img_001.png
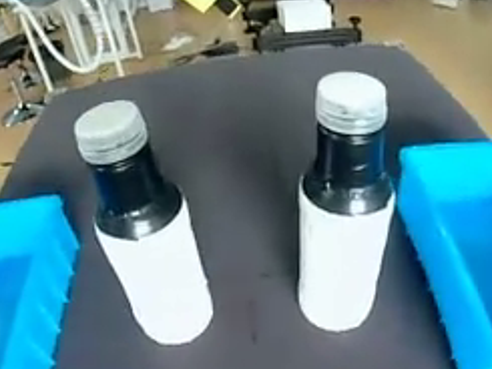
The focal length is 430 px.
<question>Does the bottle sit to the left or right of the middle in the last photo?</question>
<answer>left</answer>
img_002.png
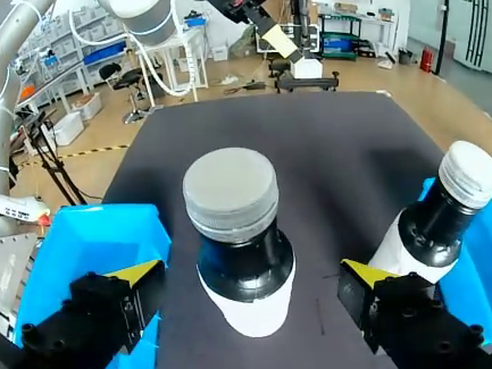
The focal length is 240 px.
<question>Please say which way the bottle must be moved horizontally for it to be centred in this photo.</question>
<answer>left</answer>
